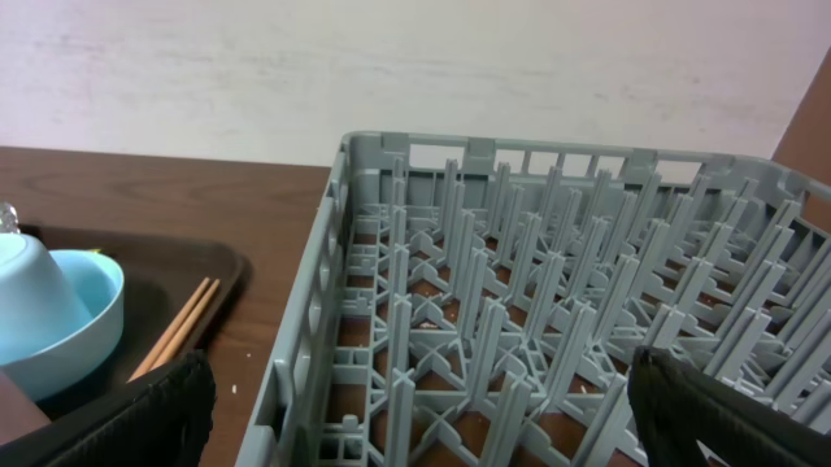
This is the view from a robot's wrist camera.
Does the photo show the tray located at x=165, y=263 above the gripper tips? yes
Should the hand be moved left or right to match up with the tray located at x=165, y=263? left
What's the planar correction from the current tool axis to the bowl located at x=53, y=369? 217 mm to the left, 109 mm down
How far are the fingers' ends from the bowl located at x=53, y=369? 272 mm
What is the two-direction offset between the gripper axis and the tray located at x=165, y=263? 229 mm to the left, 116 mm down
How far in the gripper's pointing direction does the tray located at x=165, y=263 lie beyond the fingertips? 265 mm
